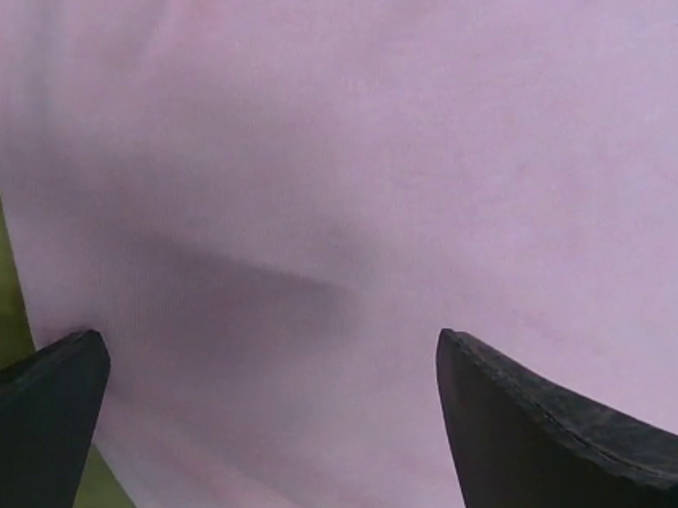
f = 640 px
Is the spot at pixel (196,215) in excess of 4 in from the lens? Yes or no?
yes
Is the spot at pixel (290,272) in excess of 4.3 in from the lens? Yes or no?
yes
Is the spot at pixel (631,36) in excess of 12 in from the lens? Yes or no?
no
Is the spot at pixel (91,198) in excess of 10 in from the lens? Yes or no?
no
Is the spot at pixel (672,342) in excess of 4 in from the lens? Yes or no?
yes
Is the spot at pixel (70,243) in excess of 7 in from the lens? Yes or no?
no
